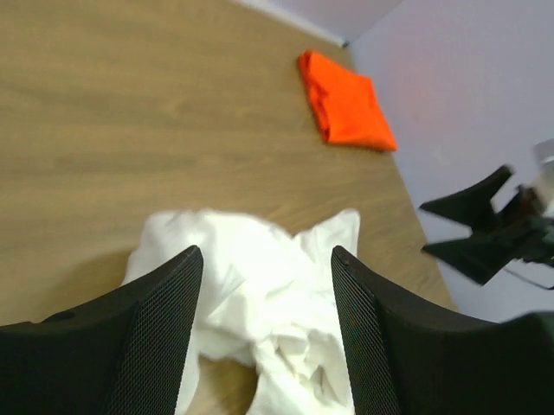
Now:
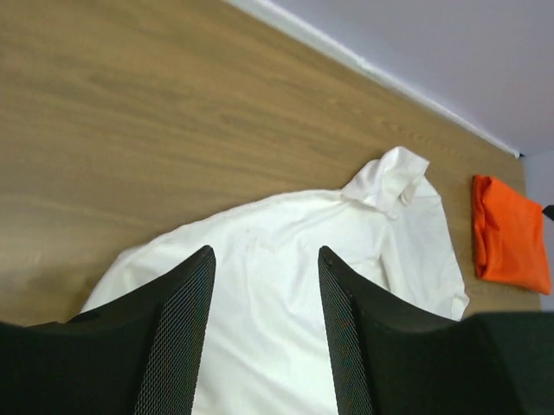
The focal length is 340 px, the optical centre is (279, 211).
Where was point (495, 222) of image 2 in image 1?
[324, 89]
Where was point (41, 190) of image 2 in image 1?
out of view
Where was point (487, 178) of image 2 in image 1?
[306, 53]
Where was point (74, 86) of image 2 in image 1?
out of view
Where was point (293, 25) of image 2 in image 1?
out of view
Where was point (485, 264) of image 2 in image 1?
[327, 129]
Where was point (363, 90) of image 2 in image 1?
out of view
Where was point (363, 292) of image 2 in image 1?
on the gripper
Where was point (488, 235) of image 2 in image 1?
[323, 103]
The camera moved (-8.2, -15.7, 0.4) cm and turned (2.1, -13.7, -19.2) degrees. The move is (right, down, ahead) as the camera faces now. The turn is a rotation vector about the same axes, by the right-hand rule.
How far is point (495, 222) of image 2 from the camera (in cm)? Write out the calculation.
In image 1: (324, 89)
Lens distortion: small
With the camera's turn undone = (324, 89) rotated by (-2.1, 13.7, 19.2) degrees = (448, 131)
Shift in y = 131 − 222 = -91 px
Pixels from centre = 131 − 211 = -80 px
Depth = (focal length × move down − pixels from centre × move ahead) / shift = (340 × (-15.7) − (-80) × 0.4) / (-91) = (-5338 − (-32)) / (-91) = -5306 / (-91) = 58.3 cm
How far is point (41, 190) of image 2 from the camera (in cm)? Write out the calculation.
In image 1: out of view, so can't triangulate
Depth by eye ≈ 24.8 cm
